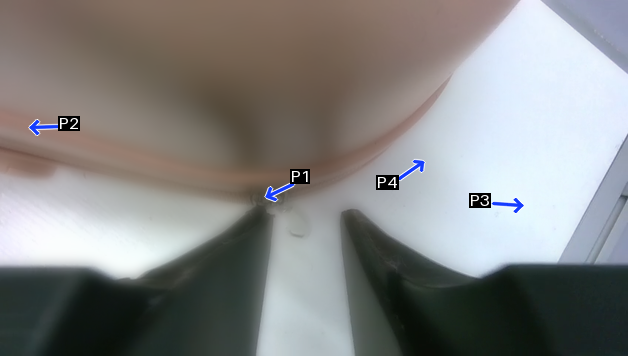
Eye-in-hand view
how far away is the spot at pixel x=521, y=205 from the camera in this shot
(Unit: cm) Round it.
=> 27 cm, roughly.
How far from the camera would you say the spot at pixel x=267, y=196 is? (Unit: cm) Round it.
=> I'd say 14 cm.
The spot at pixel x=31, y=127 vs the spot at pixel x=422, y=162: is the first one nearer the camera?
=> yes
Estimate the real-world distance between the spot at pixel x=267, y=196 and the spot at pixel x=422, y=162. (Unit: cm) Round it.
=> Roughly 17 cm in a straight line.
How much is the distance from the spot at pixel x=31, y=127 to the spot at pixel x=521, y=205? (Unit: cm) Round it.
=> Close to 32 cm.
